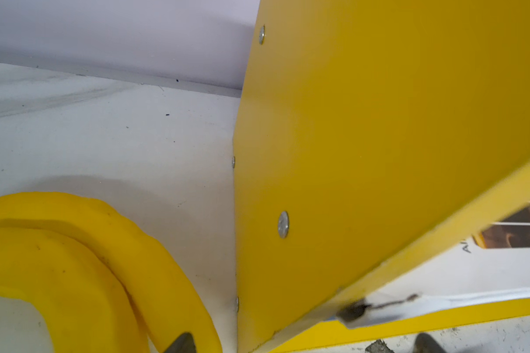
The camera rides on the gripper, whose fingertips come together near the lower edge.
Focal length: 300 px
(1) right of the claw: the yellow banana seen at x=136, y=257?
Solution: No
(2) How much more must the gripper move forward for its fingers to be level with the yellow banana seen at x=136, y=257, in cm?
Solution: Around 7.7 cm to go.
